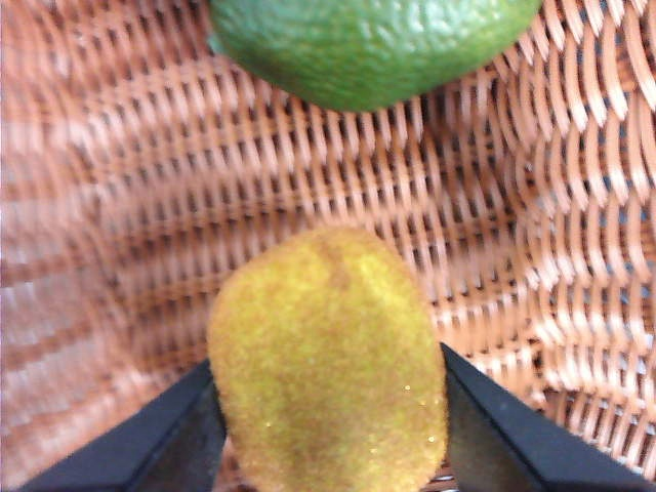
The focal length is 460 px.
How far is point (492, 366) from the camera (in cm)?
15.4
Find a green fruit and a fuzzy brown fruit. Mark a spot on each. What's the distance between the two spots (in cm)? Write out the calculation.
Green fruit: at (369, 46), depth ≈ 10.4 cm
Fuzzy brown fruit: at (328, 359), depth ≈ 9.8 cm
Gap in the image plane ≈ 6.9 cm
Depth gap = 10.4 - 9.8 = 0.6 cm
Total distance = √(gap in the image plane² + depth gap²) = √(6.9² + 0.6²) = 6.9 cm
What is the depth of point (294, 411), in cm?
9.9
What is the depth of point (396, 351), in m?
0.099
